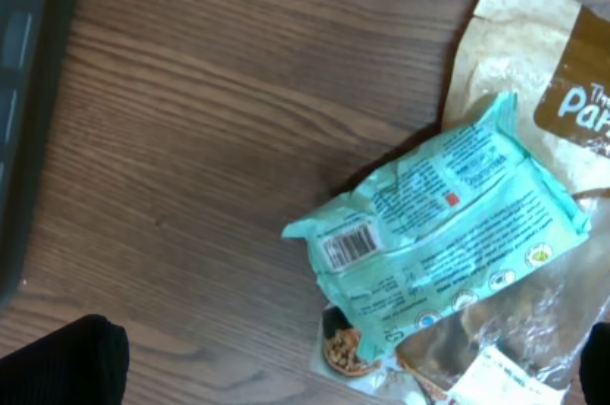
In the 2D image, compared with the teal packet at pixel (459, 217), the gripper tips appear lower.
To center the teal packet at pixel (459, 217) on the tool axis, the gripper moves 2.0 in to the right and 1.5 in down.
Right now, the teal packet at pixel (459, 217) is 5.1 in from the gripper tips.
